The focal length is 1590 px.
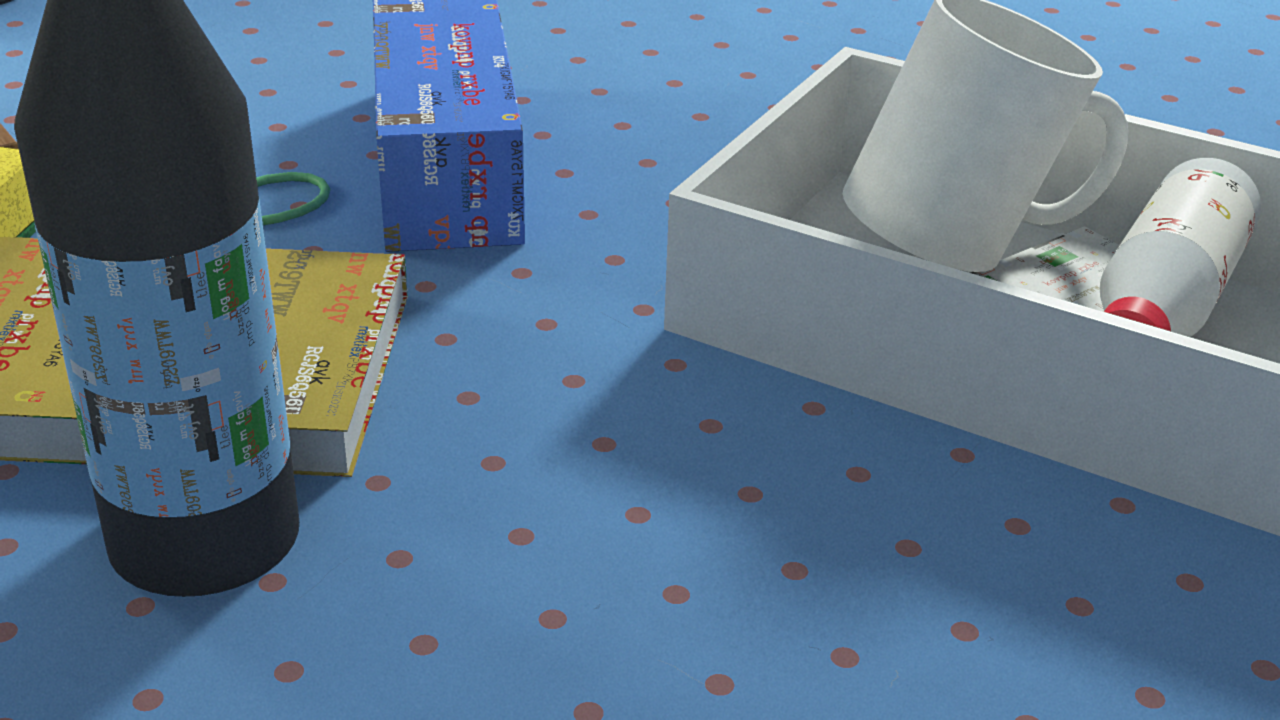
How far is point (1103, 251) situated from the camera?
2.591 ft

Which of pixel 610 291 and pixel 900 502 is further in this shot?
pixel 610 291

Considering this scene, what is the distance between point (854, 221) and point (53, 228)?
1.499ft

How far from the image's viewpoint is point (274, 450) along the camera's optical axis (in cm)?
60.3

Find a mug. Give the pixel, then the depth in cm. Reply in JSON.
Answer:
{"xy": [978, 135], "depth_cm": 71.7}

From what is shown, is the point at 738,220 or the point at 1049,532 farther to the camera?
the point at 738,220

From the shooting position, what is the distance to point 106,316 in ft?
1.768

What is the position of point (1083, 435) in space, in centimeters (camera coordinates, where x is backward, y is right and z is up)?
(-68.1, 19.0, -3.2)

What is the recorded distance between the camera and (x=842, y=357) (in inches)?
28.60

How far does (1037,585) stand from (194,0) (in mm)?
745

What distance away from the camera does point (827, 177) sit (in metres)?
0.893

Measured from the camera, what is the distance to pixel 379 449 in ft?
2.262

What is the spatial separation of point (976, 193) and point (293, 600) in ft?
1.165

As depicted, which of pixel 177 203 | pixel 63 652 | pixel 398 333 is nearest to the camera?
pixel 177 203

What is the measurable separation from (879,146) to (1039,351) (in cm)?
13.7

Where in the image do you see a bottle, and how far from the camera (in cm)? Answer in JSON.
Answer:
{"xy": [1183, 247], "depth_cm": 70.0}

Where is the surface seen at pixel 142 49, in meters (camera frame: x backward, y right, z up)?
(-0.502, -0.157, 0.098)

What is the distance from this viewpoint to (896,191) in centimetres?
74.3

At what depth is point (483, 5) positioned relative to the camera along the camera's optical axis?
3.057ft
